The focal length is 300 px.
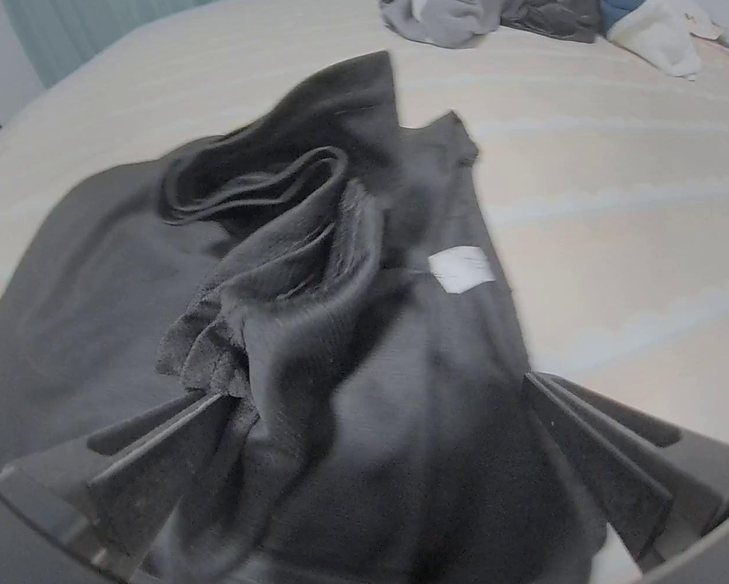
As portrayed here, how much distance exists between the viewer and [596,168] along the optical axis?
0.489ft

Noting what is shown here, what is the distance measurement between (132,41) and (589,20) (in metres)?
1.217

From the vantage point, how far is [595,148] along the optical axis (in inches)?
6.17

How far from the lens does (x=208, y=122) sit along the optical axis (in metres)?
0.215

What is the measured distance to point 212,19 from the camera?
518 mm

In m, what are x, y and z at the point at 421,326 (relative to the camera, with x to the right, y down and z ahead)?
(0.021, 0.013, 0.111)

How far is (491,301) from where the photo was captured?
116 millimetres

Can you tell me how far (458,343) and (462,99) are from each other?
7.52 inches

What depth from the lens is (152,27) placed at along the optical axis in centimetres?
71.3

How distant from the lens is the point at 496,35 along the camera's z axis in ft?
0.890

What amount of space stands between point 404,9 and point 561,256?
352 mm

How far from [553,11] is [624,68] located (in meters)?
0.121

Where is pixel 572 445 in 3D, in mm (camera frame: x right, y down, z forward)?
(54, 43, 68)

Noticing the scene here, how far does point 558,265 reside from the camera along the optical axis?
0.406ft

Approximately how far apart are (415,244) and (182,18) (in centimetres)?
122.8

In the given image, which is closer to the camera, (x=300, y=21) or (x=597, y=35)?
(x=597, y=35)

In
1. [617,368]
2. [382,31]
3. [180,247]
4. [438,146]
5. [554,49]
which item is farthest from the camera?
[382,31]

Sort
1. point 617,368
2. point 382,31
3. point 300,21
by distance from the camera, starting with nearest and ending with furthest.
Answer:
point 617,368 → point 382,31 → point 300,21

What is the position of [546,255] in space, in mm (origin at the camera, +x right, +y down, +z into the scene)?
(85, -14, 127)

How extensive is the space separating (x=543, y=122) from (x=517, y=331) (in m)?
0.163

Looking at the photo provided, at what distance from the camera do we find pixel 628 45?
0.764 ft

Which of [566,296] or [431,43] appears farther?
[431,43]

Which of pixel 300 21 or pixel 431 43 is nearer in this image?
pixel 431 43
